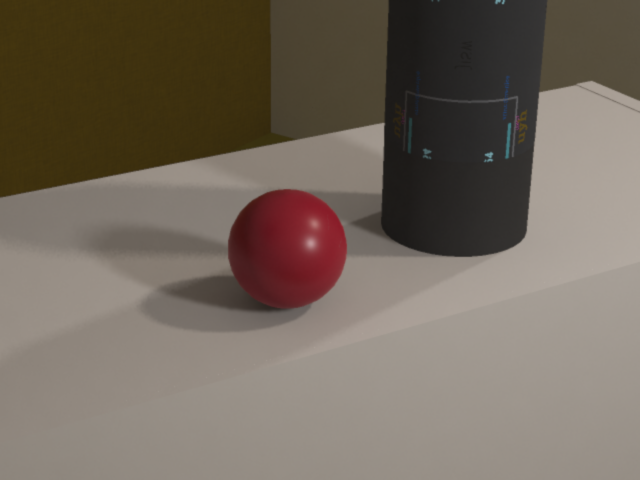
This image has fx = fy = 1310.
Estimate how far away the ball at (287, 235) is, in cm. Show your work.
Real span: about 4.2 cm
Opposite edges: (287, 189), (287, 308)
Span in the image = 308 - 189 = 119 px
Distance = focal length * real span / span in the image = 1310 * 4.2 / 119 = 46.2 cm
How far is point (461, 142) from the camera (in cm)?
49.4
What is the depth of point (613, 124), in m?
0.65
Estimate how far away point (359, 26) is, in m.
4.01
